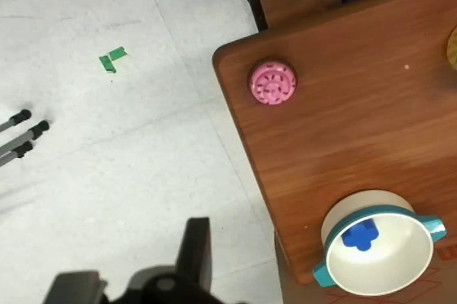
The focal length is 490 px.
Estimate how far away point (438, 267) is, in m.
0.65
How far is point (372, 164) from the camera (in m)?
0.58
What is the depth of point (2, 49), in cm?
122.4
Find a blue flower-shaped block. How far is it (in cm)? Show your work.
Location: (358, 236)
Edge pixels: (344, 244), (377, 229)
Size in pixels = sqrt((377 - 344)**2 + (244 - 229)**2) = 36 px
Real size ~ 4.3 cm
Distance = focal length * real size / size in pixels = 490 * 4.3 / 36 = 58.5 cm
